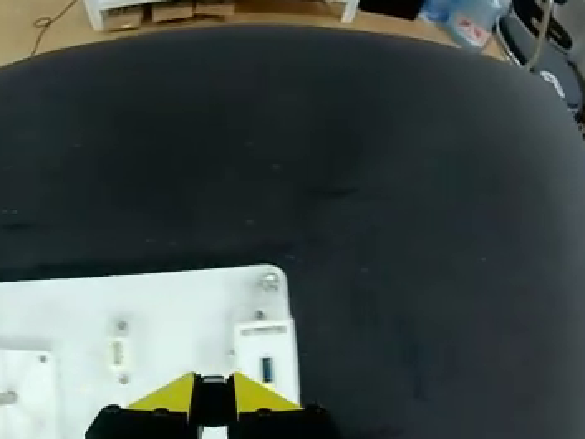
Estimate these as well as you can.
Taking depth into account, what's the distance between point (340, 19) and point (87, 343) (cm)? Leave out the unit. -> 153.9
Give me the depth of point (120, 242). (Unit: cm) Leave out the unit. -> 19.5
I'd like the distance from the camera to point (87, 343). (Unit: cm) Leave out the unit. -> 16.4
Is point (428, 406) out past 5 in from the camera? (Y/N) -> Y
